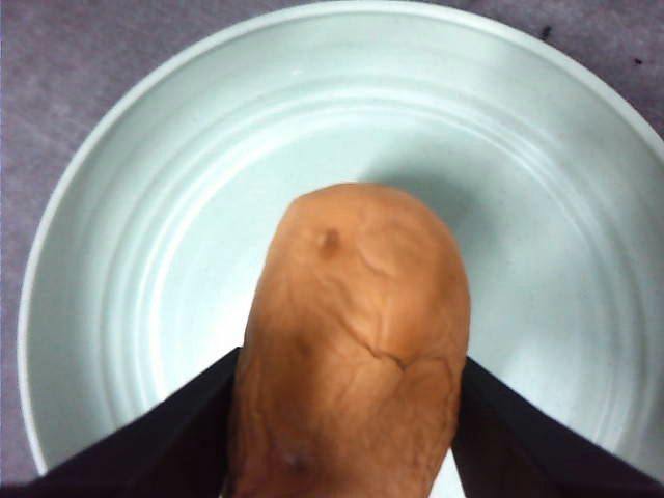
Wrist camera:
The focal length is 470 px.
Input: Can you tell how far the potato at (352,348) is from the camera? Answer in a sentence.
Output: The distance from the camera to the potato at (352,348) is 92 mm.
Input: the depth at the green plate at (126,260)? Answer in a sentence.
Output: Along the camera's viewing axis, the green plate at (126,260) is 150 mm out.
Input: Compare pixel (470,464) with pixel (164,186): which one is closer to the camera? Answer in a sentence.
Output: Comparing pixel (470,464) and pixel (164,186), the smaller distance from the camera belongs to pixel (470,464).
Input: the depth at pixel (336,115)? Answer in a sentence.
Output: Pixel (336,115) appears at a camera distance of 142 mm.
